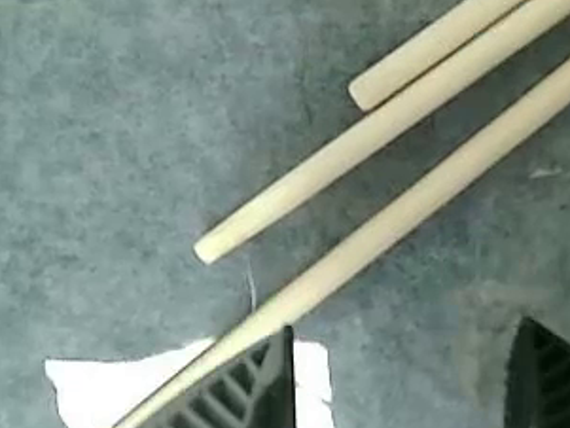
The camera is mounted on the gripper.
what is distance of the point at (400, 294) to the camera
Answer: 13.6 centimetres
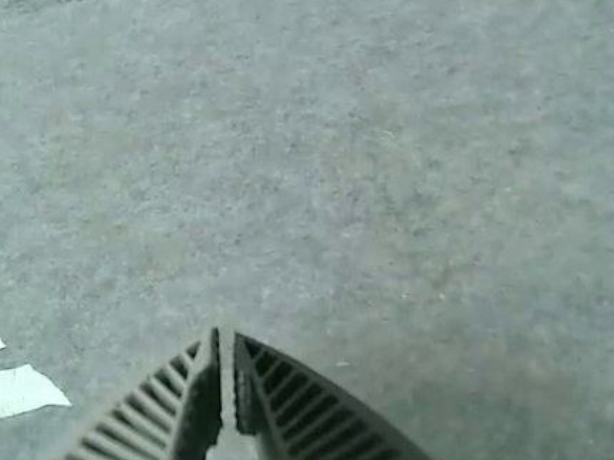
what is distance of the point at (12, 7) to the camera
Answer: 28.6 centimetres
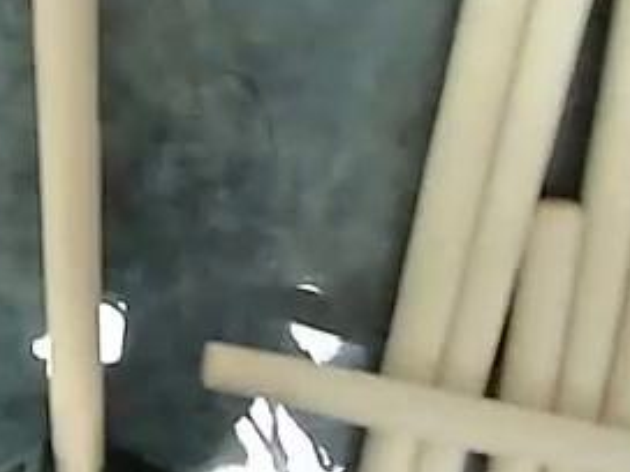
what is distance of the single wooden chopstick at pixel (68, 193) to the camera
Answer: 11.4 centimetres
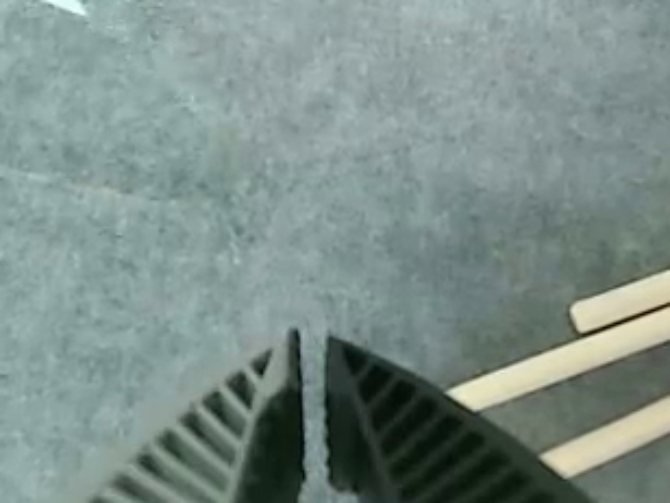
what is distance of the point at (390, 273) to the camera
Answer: 15.8 centimetres
